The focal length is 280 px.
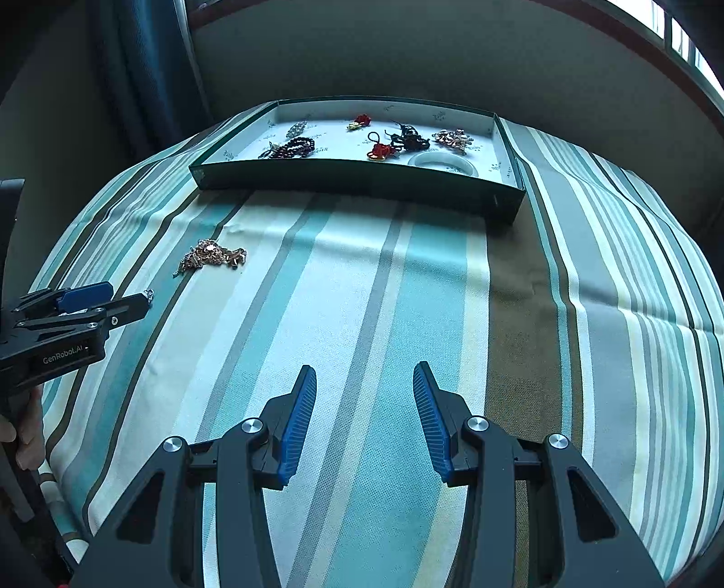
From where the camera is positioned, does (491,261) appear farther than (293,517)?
Yes

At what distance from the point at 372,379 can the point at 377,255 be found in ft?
0.28

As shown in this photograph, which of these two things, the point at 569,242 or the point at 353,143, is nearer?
the point at 569,242

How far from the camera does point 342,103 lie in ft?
1.10

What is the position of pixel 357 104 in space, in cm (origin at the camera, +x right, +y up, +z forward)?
(-0.7, 27.3, 33.3)

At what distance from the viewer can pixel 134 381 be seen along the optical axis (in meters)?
0.14

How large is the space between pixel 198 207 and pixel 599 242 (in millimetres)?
407

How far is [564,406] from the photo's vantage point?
11.8 cm

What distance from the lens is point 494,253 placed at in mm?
186

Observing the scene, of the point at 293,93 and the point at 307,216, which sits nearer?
the point at 307,216

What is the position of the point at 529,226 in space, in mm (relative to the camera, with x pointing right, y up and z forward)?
(143, 60, 203)

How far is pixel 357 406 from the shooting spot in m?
0.13

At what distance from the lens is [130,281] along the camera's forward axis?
19.8 cm

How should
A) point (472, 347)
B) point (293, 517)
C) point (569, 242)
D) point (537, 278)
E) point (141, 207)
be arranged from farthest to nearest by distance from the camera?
point (141, 207), point (569, 242), point (537, 278), point (472, 347), point (293, 517)

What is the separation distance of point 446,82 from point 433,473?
0.80 meters

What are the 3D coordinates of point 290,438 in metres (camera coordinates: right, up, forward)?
(-0.022, -0.045, 0.076)

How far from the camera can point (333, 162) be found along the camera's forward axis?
0.678 ft

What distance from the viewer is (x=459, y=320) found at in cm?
15.7

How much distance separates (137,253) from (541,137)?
0.64 metres

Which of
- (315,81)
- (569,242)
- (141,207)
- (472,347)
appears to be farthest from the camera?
(315,81)

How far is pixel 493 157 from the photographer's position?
0.27m

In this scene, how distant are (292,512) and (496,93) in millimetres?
855

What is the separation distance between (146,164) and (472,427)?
0.63m
